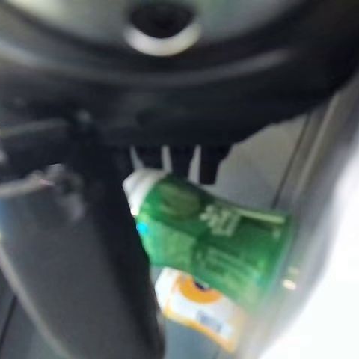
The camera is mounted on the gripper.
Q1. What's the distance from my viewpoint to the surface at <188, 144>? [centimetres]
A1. about 6.8 cm

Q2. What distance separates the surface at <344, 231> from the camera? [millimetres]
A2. about 65 mm

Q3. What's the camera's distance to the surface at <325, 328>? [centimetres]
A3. about 6.9 cm

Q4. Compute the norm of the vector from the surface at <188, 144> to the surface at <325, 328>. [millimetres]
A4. about 72 mm

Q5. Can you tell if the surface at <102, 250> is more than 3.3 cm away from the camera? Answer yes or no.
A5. yes

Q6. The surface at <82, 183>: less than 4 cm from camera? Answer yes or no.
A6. no

